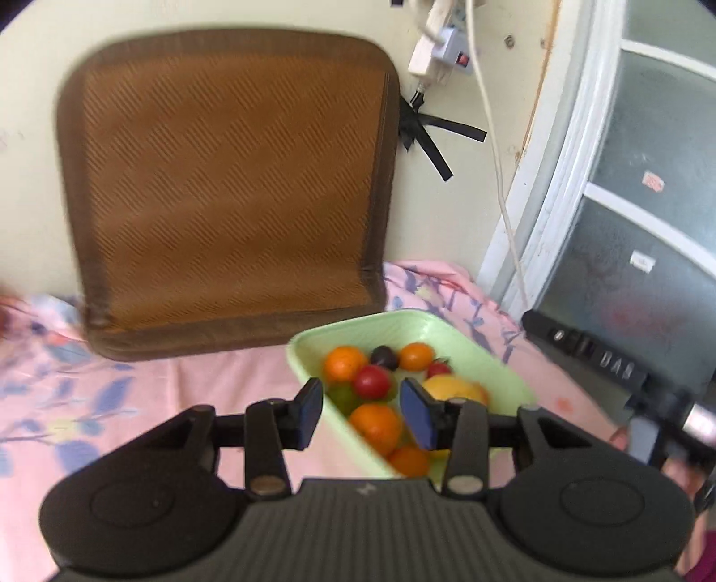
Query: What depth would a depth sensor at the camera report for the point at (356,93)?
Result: 31.6 centimeters
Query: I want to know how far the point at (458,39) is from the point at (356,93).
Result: 13.4 centimeters
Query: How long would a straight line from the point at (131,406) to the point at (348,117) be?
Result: 36.0 centimeters
